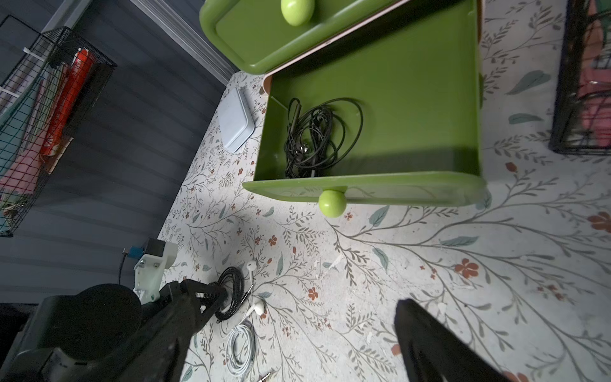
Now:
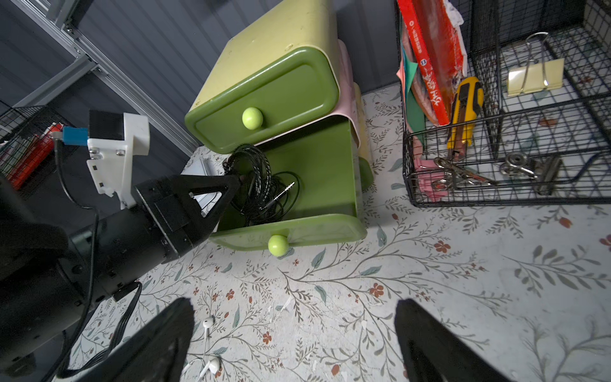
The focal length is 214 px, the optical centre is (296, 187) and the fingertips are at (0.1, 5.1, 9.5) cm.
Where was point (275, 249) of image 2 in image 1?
[327, 208]
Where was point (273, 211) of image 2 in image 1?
[324, 154]
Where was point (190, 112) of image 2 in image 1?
[205, 5]
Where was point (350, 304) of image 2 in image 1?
[423, 278]
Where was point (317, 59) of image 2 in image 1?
out of view
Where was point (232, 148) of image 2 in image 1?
[269, 64]
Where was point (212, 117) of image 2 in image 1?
[237, 11]
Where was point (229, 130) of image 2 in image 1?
[265, 33]
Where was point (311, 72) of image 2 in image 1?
out of view
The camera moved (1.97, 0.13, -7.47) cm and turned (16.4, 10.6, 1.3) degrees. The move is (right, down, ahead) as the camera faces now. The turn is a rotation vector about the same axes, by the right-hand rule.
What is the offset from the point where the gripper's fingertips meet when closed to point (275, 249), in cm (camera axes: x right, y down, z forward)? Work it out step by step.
Match in image 1: (327, 208)
Lens distortion: small, but non-square pixels can throw off triangulation
Depth by eye ≈ 24.4 cm
Right of the camera ≈ -2.4 cm
Down from the camera ≈ 6.6 cm
From the fingertips = (right, down, depth) - fingertips = (-2.4, 6.6, 24.4) - (0.1, 5.1, 9.5) = (-2.5, 1.5, 14.9) cm
Would the fingertips close on that exact spot? no
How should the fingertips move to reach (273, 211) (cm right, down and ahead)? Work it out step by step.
Match in image 1: (324, 154)
Lens distortion: small
With the camera's turn undone = (324, 154) rotated by (-16.4, -10.6, -1.3) degrees = (284, 216)
Parallax in x = 284 - 273 = 11 px
Pixels from centre = 284 - 296 = -12 px
Depth = (focal length * move right - pixels from centre * move ahead) / parallax = (214 * 1.97 - (-12) * (-7.47)) / 11 = (421.58 - 89.64) / 11 = 331.94 / 11 = 30.2 cm
Right of the camera ≈ -3.2 cm
Down from the camera ≈ 3.1 cm
From the fingertips = (right, down, depth) - fingertips = (-3.2, 3.1, 30.2) - (0.1, 5.1, 9.5) = (-3.3, -2.0, 20.7) cm
Would the fingertips close on that exact spot? no
